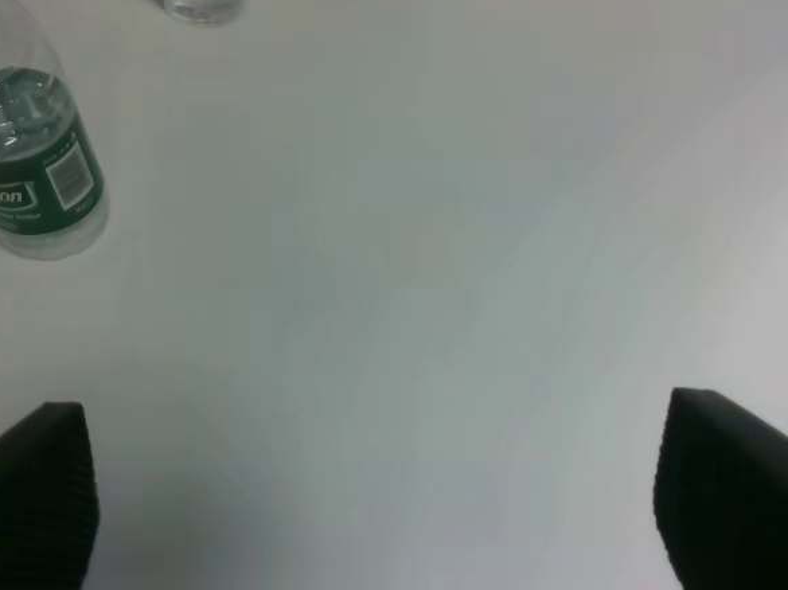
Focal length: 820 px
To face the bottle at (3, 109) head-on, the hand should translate 14 cm to the left and 0 cm up.
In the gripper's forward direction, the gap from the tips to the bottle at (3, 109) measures 24 cm.
